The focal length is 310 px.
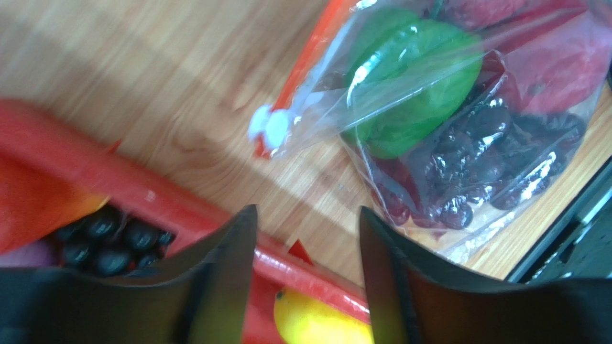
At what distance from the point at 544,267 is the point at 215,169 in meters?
0.404

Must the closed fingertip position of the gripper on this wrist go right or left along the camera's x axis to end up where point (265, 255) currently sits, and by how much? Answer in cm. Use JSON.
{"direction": "left", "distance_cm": 2.4}

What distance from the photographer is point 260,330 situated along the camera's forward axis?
272mm

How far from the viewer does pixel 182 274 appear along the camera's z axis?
7.0 cm

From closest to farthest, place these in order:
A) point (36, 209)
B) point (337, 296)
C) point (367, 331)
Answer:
point (36, 209) < point (337, 296) < point (367, 331)

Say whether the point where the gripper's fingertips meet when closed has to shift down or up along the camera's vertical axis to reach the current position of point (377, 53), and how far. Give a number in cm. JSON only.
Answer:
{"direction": "up", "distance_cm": 8.5}

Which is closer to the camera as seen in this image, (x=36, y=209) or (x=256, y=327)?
(x=36, y=209)

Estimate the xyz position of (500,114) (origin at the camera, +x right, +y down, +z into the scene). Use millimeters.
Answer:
(117, -37, 189)

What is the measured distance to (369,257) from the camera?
4.84 inches

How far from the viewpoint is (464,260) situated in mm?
329

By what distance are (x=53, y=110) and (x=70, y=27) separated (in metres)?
0.050

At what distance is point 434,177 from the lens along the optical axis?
19.6cm

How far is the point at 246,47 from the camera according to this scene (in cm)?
20.7

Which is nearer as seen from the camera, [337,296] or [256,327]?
[337,296]

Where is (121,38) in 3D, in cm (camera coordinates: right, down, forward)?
(-11.4, -8.2, 18.5)

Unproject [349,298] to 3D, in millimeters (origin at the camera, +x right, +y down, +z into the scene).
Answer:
(25, 78, 197)

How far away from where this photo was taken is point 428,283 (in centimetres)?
6.3

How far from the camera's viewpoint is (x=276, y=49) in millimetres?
213

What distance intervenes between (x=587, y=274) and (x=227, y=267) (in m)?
0.504

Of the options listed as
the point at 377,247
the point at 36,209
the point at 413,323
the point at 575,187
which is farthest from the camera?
the point at 575,187

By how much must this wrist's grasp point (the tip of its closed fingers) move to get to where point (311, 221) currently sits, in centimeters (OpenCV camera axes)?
(0.2, 2.1, 11.3)

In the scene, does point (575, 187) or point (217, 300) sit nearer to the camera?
point (217, 300)

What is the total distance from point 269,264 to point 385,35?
0.139 m

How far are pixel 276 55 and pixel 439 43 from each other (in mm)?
105

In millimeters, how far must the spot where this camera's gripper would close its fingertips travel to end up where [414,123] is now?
88

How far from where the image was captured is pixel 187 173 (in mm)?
220

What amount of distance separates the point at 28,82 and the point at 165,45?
79 millimetres
